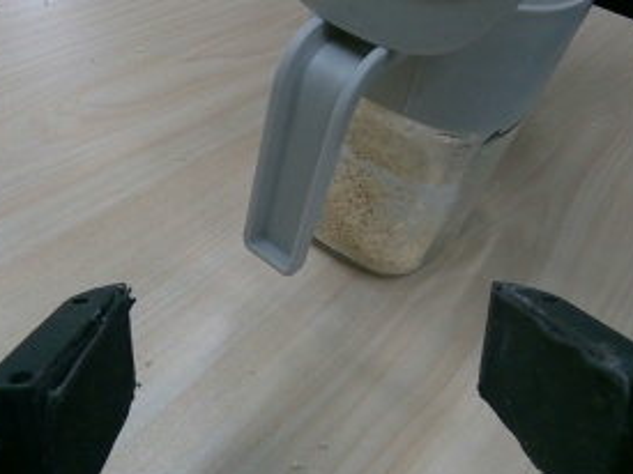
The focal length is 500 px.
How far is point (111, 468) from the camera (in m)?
0.141
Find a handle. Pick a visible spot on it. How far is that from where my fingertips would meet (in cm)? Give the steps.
Where the fingertips would meet: at (312, 309), depth: about 11.4 cm
Handle: at (332, 63), depth: about 12.4 cm
Ahead = object depth - fingertip depth = 12.4 - 11.4 = 1.0 cm
Right of the fingertips: about 0.6 cm
Down from the fingertips: about -6.0 cm
Straight-line distance = sqrt(ahead^2 + right^2 + down^2) = sqrt(1.0^2 + 0.6^2 + (-6.0)^2) = 6.1 cm
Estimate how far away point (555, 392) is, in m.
0.078
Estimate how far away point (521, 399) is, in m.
0.087
